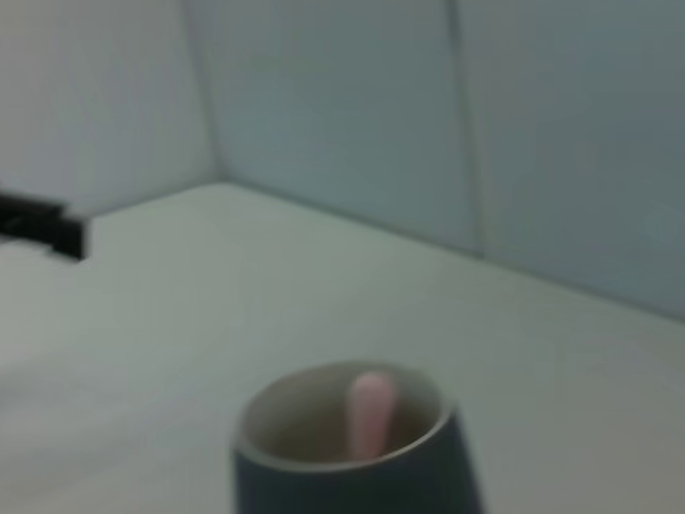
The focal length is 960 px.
Looking at this photo, what's the depth of point [513, 460]?
457 mm.
Between point [612, 339] and point [144, 21], which is at greater depth?
Point [144, 21].
Which is farther from the spot the photo was taken from, point [220, 311] or point [123, 397]?
Point [220, 311].
Point [10, 81] further away than point [432, 190]? Return a boolean.
True
how far is point [432, 190] from point [612, 339] in real life
210 mm.
